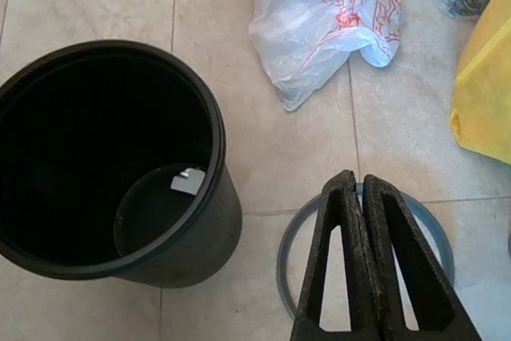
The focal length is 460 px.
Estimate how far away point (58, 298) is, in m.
0.65
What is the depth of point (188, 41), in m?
0.80
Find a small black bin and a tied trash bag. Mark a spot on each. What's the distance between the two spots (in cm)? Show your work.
Small black bin: at (93, 161), depth ≈ 66.1 cm
Tied trash bag: at (329, 11), depth ≈ 70.9 cm
Difference in the image plane ≈ 41.2 cm
Depth difference = 70.9 - 66.1 = 4.8 cm
Total distance = sqrt(difference in the image plane^2 + depth difference^2) = sqrt(41.2^2 + 4.8^2) = 41.5 cm
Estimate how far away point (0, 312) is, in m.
0.65
